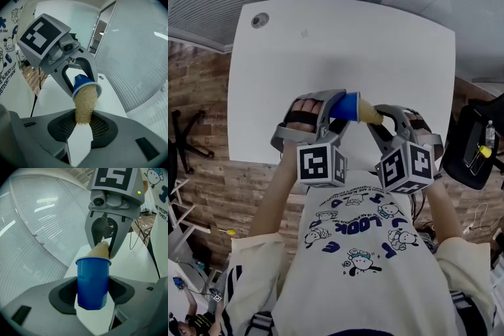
Prompt: Which has the larger depth value, point x=62, y=212 or the blue plastic cup at pixel x=92, y=281?
Response: point x=62, y=212

Prompt: How far off is point x=120, y=217 from whoever took this picture? Answer in cm. Round it.
Response: ~6 cm

Prompt: Which is the more faraway one, point x=88, y=262 or point x=131, y=271?
Response: point x=131, y=271

Prompt: Is the distance from the camera to point x=99, y=275 smaller than the distance from the camera to point x=131, y=283? Answer yes or no.
Response: no

Prompt: What's the depth of point x=114, y=273 in this frame? Answer in cm. Round it.
Response: ~19 cm

Prompt: The blue plastic cup at pixel x=92, y=281 from point x=131, y=271, distance? Answer in cm. Round it.
Response: ~20 cm

